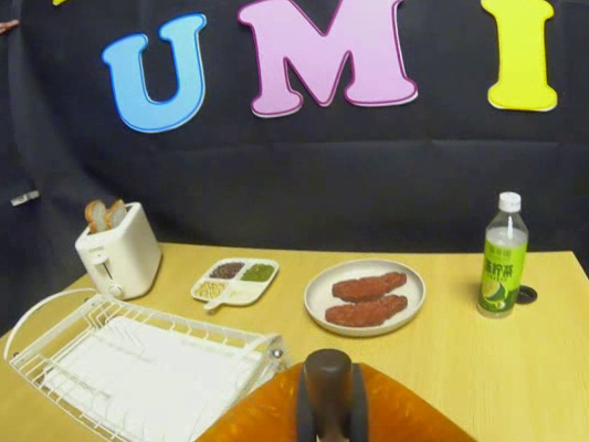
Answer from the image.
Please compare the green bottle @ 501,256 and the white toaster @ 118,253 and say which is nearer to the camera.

the green bottle

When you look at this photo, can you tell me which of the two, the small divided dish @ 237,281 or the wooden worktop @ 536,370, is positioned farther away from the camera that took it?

the small divided dish

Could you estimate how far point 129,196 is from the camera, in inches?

approximately 37.0in

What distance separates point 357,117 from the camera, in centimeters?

approximately 68.8cm

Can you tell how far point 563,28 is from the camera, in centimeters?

approximately 47.8cm

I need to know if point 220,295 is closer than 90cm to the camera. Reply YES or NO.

YES

